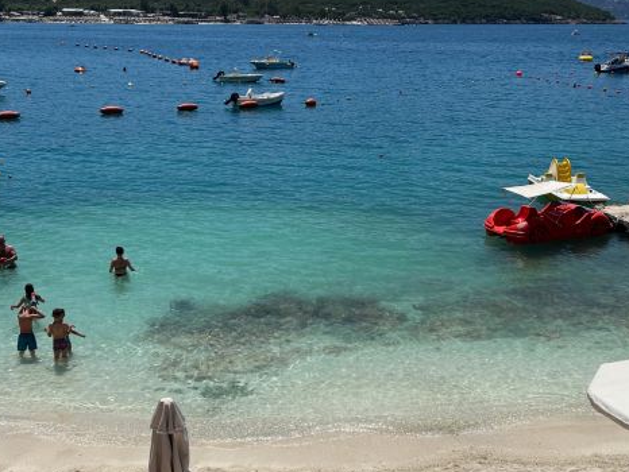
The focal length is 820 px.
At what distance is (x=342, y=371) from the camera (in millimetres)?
14975

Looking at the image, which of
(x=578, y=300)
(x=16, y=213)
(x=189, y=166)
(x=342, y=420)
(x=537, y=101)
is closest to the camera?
(x=342, y=420)

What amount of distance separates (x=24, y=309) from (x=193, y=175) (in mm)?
18639

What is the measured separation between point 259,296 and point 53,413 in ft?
20.8

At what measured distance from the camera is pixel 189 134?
45.9m

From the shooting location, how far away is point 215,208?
28157 millimetres

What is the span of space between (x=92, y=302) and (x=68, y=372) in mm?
3667

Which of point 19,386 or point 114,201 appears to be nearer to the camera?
point 19,386

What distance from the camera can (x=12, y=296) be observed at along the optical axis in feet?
62.7

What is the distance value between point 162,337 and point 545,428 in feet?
25.5

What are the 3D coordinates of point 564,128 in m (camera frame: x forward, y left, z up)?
(47.78, -14.92, 6.40)

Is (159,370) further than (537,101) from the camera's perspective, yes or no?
No

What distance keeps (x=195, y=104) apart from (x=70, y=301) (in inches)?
1539

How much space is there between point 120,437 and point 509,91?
6243cm

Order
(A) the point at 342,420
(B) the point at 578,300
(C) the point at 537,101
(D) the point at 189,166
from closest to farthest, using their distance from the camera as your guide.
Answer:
(A) the point at 342,420 → (B) the point at 578,300 → (D) the point at 189,166 → (C) the point at 537,101

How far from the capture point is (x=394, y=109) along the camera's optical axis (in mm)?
56996

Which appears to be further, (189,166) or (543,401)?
(189,166)

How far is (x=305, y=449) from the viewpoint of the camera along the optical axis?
12.3m

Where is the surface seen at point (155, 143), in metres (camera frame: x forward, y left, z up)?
(42.47, 8.17, 4.79)

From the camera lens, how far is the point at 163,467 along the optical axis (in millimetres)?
7427

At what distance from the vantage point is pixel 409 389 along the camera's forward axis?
14274 millimetres

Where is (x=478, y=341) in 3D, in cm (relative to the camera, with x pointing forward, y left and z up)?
(1631, -330, -213)

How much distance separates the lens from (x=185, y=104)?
55.4 metres
